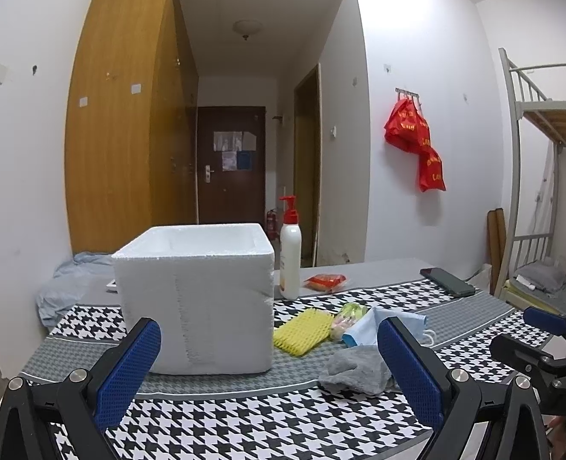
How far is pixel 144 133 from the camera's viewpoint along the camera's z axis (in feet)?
4.08

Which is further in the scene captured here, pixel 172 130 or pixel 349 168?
pixel 172 130

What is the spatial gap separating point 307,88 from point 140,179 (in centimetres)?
200.5

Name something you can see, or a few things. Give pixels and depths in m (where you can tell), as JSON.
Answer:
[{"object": "green packet", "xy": [347, 311], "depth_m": 0.398}, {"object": "grey sock", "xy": [355, 368], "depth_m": 0.260}, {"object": "bunk bed", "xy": [515, 169]}, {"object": "white foam box", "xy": [197, 299], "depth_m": 0.259}, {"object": "yellow sponge cloth", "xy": [302, 331], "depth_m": 0.366}]

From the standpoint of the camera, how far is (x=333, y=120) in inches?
74.91

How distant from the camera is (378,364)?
287mm

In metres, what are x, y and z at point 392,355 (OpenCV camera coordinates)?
(0.046, 0.051, 0.092)

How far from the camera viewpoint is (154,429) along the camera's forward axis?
0.19 meters

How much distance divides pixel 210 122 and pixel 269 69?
1.19 meters

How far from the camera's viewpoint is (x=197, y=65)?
301.7cm

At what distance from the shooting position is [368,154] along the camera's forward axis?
1484 millimetres

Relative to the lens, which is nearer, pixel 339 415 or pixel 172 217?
pixel 339 415

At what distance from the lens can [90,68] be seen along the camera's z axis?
3.449 ft

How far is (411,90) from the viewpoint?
142.8 centimetres

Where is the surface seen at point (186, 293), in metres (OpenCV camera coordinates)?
(-0.100, 0.066, 0.255)

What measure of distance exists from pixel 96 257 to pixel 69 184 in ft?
1.60

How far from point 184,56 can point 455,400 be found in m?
2.87
